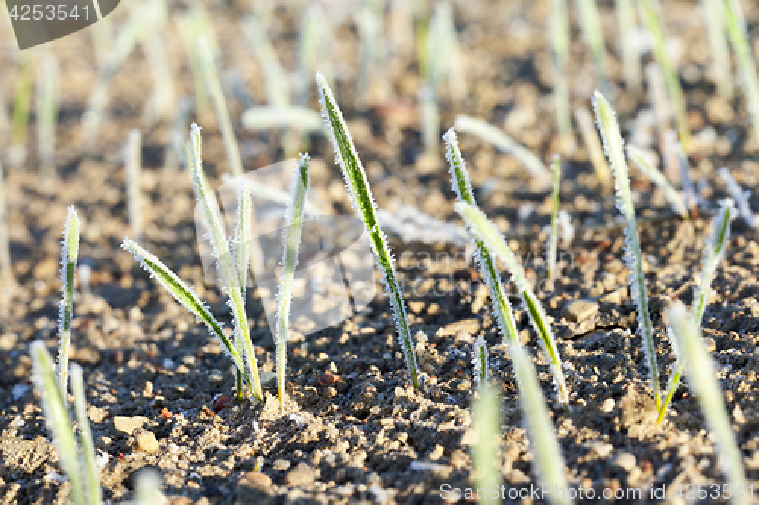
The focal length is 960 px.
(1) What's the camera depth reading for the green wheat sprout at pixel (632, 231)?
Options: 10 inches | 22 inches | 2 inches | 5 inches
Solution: 10 inches
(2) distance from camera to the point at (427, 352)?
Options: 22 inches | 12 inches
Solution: 12 inches
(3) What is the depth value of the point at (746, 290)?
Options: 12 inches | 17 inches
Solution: 12 inches
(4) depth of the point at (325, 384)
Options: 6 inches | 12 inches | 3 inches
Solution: 12 inches
